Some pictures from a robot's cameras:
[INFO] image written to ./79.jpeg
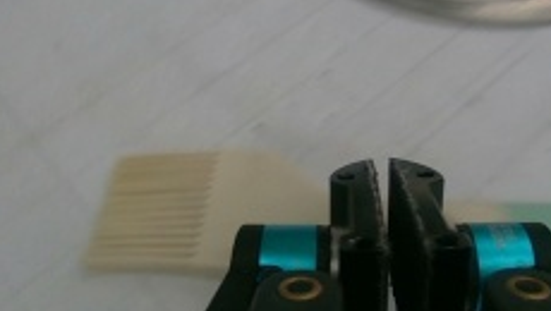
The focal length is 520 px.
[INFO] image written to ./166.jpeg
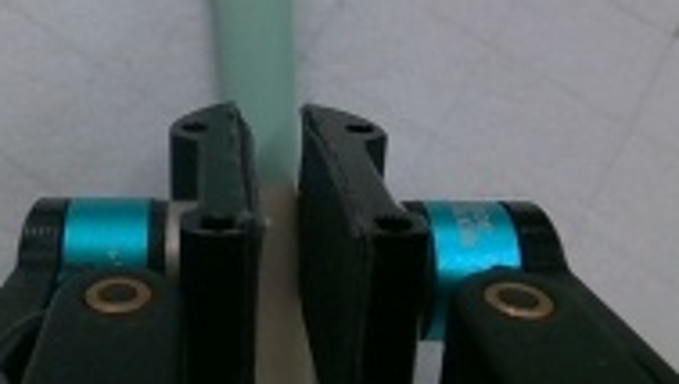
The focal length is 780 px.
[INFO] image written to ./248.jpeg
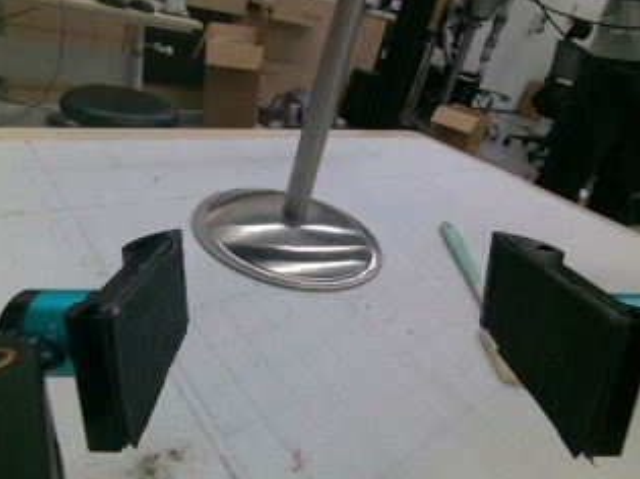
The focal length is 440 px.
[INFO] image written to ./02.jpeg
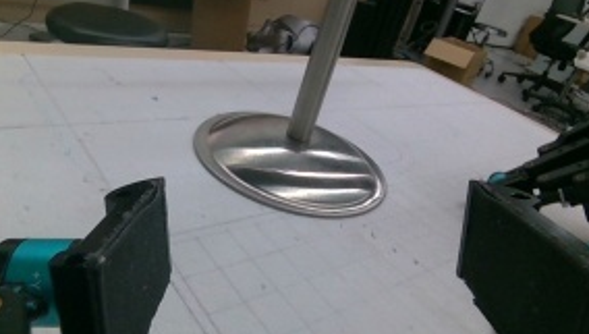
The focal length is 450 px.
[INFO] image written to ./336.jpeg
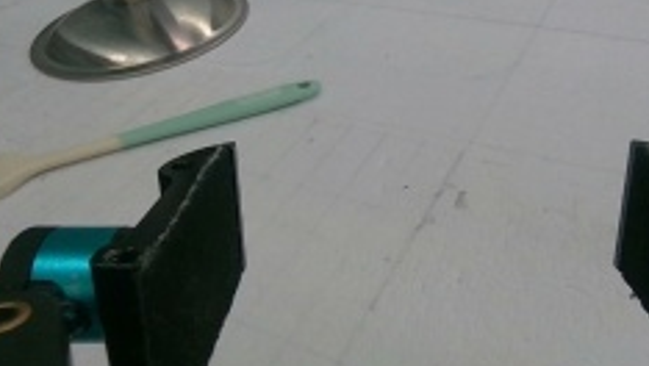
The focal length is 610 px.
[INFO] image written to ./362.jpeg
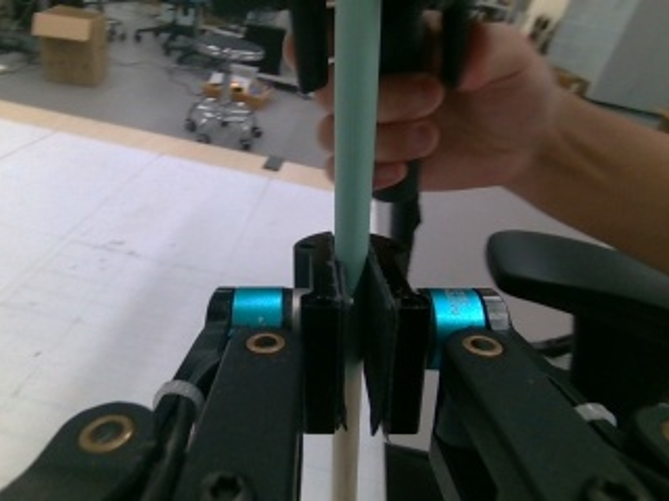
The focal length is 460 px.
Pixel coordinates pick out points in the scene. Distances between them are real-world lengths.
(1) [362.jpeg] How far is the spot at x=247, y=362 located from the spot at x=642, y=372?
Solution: ~39.5 cm.
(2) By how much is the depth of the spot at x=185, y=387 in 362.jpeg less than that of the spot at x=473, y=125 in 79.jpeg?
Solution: 7.4 cm.
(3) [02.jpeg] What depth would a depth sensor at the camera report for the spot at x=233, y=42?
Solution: ~236.3 cm.
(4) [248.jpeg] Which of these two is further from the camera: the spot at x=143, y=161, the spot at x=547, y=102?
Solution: The spot at x=547, y=102.
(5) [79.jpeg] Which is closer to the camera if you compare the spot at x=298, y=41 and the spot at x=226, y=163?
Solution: The spot at x=226, y=163.
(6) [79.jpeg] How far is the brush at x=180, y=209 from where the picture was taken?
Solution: ~13.6 cm.
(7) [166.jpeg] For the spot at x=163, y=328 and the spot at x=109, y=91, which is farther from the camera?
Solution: The spot at x=109, y=91.
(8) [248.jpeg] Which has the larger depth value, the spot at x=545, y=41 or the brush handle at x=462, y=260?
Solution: The spot at x=545, y=41.
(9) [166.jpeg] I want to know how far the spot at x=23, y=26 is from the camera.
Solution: ~11.5 cm.
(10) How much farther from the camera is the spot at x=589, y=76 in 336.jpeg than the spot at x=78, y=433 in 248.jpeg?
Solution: 14.2 cm.
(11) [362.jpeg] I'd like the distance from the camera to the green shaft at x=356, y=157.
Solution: ~8.8 cm.
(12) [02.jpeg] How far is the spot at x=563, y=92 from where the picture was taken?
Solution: ~372.2 cm.
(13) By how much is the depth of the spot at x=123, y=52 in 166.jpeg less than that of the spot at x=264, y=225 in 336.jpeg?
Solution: 13.6 cm.
